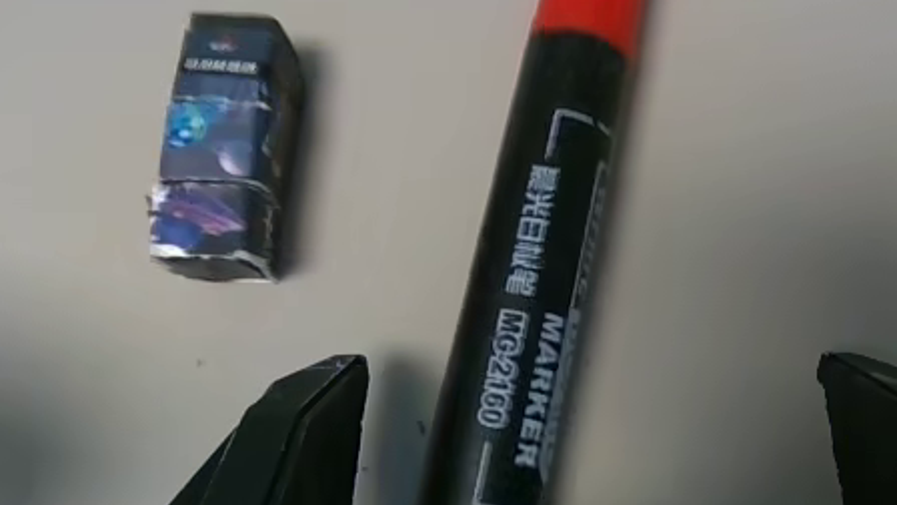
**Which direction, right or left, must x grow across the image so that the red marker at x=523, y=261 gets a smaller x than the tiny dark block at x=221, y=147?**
left

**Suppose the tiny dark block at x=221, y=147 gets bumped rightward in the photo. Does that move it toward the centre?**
yes

